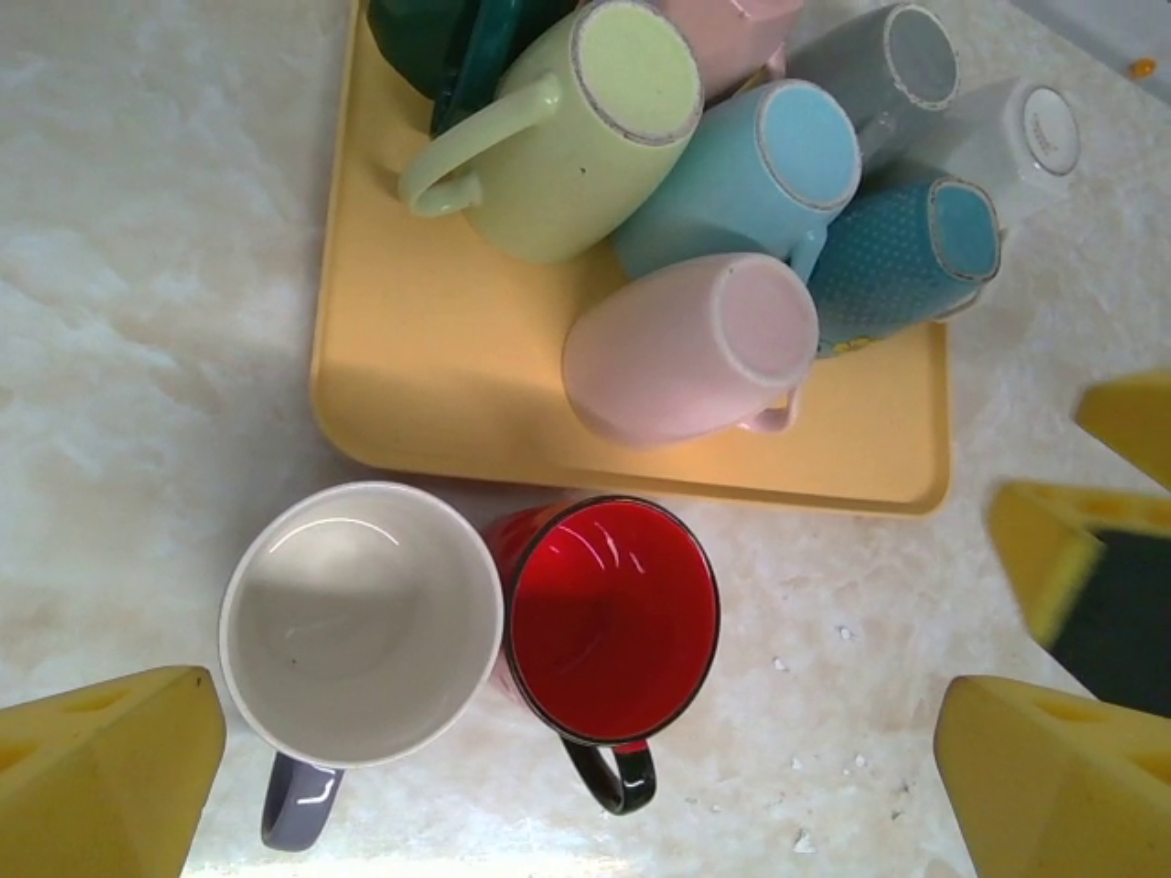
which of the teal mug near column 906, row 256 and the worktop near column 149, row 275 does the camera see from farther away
The teal mug.

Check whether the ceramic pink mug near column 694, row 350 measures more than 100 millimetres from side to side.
No.

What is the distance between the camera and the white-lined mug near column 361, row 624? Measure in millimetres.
296 millimetres.

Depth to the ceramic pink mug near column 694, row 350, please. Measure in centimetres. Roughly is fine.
27 centimetres.

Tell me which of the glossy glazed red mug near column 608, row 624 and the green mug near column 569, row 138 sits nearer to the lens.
The green mug.

